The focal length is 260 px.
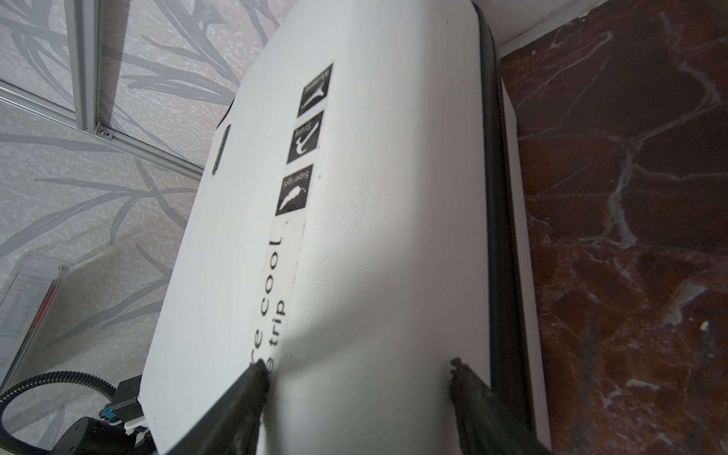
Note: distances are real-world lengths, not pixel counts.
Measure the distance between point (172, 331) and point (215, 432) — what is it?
19.7cm

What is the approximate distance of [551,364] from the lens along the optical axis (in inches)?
7.98

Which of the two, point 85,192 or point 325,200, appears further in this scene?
point 85,192

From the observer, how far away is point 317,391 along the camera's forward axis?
8.4 cm

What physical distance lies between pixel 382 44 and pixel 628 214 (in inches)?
8.80

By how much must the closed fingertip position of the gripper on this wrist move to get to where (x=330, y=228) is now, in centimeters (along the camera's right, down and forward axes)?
(-0.8, -5.1, 0.4)

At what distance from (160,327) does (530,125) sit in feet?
1.366

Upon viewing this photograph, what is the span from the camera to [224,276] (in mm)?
161

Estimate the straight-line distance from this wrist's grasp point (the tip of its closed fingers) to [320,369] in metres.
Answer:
0.015

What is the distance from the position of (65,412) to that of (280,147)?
85.3cm

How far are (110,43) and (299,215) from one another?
56.9cm

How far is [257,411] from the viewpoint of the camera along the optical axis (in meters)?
0.084

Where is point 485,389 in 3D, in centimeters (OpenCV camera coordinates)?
(4.0, 4.5, 7.7)

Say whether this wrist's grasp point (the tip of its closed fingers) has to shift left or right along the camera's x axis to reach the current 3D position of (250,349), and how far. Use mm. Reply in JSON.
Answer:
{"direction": "left", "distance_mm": 44}

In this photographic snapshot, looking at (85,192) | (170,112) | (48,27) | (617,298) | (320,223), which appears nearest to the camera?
(320,223)

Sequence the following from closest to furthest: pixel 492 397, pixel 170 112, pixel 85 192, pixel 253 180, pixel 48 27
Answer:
pixel 492 397
pixel 253 180
pixel 48 27
pixel 170 112
pixel 85 192

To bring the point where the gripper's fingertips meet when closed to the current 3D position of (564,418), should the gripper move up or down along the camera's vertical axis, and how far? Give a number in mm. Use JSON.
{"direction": "down", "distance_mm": 80}

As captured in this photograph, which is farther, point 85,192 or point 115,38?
point 85,192

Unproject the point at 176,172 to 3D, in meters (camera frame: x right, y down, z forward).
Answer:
(-0.530, -0.160, 0.764)

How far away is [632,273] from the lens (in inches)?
7.31

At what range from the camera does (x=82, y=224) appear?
622mm

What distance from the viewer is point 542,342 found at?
0.688 feet

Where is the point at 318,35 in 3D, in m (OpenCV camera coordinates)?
(-0.021, -0.108, 0.152)

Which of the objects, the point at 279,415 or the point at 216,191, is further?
the point at 216,191

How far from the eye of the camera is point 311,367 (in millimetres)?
87

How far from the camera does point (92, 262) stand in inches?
24.66

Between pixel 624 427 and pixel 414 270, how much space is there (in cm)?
20.7
